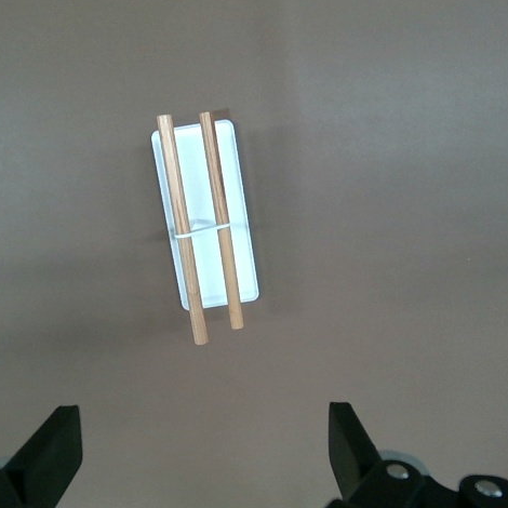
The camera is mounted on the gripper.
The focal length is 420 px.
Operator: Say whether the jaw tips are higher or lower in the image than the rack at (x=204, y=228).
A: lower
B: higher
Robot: A
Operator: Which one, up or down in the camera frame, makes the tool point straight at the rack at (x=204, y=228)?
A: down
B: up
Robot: B
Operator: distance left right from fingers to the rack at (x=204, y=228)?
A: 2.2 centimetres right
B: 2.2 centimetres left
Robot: B
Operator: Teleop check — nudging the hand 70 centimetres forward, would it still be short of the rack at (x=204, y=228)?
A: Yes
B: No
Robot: B
